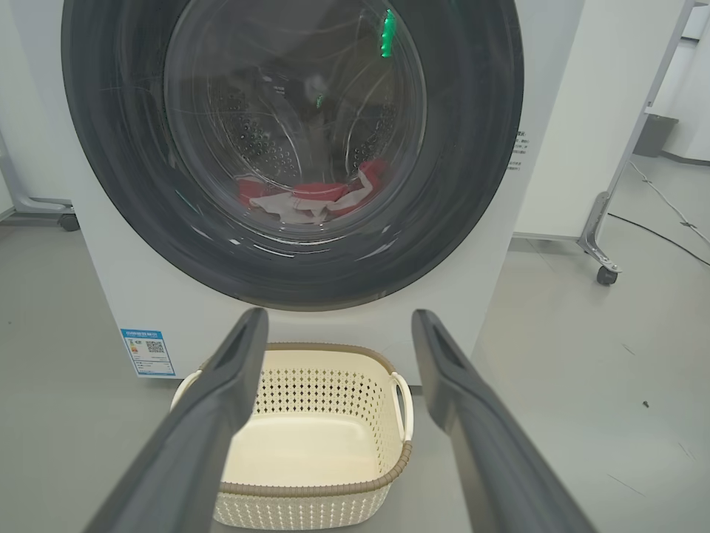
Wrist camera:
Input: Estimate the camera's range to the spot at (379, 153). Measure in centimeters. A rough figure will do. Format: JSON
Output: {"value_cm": 48}
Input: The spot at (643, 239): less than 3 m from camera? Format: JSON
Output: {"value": true}
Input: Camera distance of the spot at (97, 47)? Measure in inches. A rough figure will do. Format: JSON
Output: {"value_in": 13}
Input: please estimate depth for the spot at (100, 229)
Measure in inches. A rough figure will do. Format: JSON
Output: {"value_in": 18}
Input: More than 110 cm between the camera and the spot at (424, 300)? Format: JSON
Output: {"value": false}
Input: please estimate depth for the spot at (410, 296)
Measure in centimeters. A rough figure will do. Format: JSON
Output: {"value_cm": 53}
